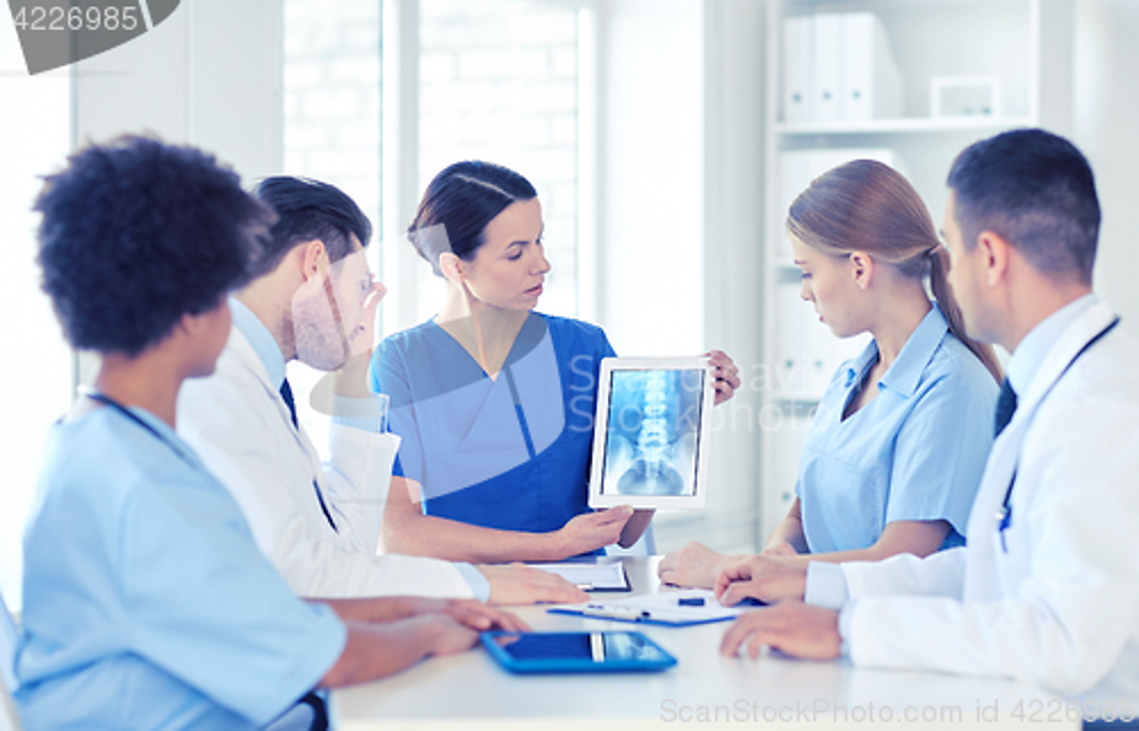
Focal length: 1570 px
> Compare the depth of the white table at x=682, y=693 and the clipboard at x=661, y=609; which is closer to the camera?
The white table.
> Pick the nearer of the spot at x=151, y=87 and the stethoscope at x=1012, y=481.
The stethoscope at x=1012, y=481.
> What's the range from the camera to the tablet on table at x=577, y=652?
197 cm.
> What distance separates the spot at x=124, y=401 from the camera?
187 cm.
> Work out how far the spot at x=1017, y=231 is from the camera's viewpoint.
205 cm.
> What is the depth value of the spot at x=928, y=392?
250 cm.
